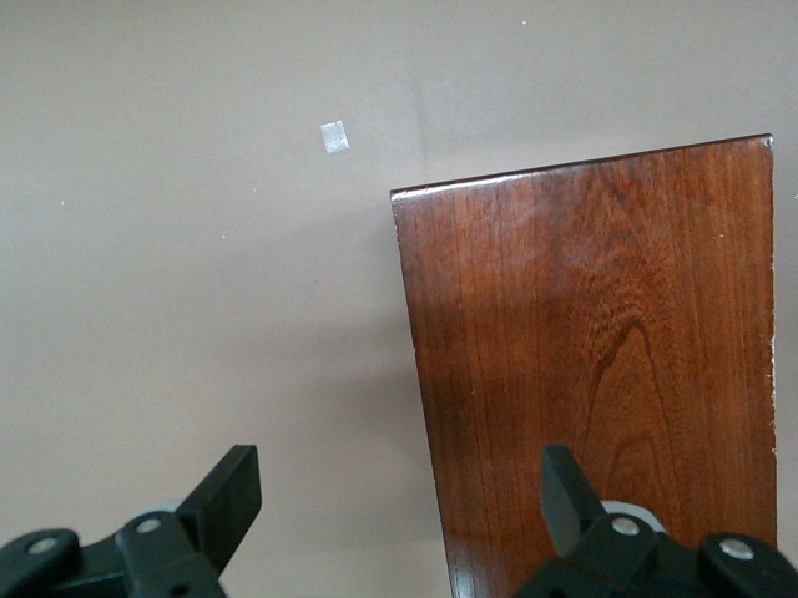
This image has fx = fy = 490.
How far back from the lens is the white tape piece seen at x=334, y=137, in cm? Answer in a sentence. The white tape piece seen at x=334, y=137 has a depth from the camera of 51.4 cm.
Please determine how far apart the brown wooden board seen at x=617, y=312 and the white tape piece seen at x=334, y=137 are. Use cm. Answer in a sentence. The actual distance between the brown wooden board seen at x=617, y=312 and the white tape piece seen at x=334, y=137 is close to 33.9 cm.
